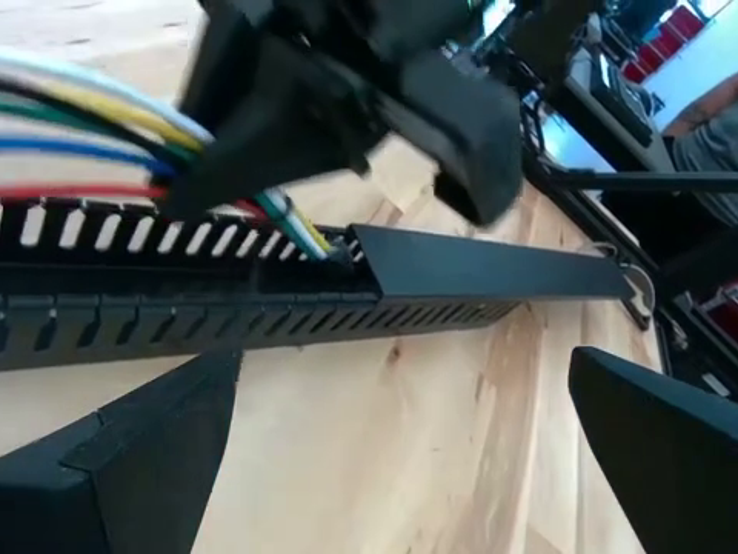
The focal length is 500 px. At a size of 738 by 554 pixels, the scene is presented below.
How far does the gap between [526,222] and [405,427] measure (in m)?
0.433

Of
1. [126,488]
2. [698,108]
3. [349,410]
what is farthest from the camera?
[698,108]

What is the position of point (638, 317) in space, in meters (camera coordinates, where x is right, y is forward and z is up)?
(0.384, 0.709, -0.058)

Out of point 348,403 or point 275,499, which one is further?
point 348,403

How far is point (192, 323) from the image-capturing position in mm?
205

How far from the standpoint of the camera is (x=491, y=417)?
335 millimetres

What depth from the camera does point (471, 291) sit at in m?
0.292

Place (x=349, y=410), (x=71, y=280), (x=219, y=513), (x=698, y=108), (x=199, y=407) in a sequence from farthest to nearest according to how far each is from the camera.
1. (x=698, y=108)
2. (x=349, y=410)
3. (x=219, y=513)
4. (x=71, y=280)
5. (x=199, y=407)

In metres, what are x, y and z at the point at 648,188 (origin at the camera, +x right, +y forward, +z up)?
(0.407, 0.729, 0.129)

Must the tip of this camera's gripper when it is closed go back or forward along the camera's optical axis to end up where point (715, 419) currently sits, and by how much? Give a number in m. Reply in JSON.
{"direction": "back", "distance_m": 0.038}

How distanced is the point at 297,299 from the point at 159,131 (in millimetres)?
92

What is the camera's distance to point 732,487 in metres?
0.066

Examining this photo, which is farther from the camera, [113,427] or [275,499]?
[275,499]

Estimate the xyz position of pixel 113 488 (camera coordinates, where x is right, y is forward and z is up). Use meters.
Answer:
(-0.032, 0.060, -0.026)

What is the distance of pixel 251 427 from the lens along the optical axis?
0.229 metres

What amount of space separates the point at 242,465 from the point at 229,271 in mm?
85

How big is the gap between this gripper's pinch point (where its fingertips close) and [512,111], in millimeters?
76

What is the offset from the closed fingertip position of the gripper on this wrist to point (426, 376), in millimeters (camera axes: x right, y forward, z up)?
(28, 210, -43)

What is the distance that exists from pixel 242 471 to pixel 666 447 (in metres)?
0.181

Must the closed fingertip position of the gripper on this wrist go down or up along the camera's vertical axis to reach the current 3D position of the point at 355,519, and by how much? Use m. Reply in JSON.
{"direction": "down", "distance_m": 0.095}

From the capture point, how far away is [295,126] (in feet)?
0.524

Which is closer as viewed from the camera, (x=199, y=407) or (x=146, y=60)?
(x=199, y=407)

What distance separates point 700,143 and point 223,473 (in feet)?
5.537

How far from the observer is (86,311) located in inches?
6.76

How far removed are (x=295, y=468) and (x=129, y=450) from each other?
0.180 m

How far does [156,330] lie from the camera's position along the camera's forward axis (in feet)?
0.649

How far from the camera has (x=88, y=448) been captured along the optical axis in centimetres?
6.1
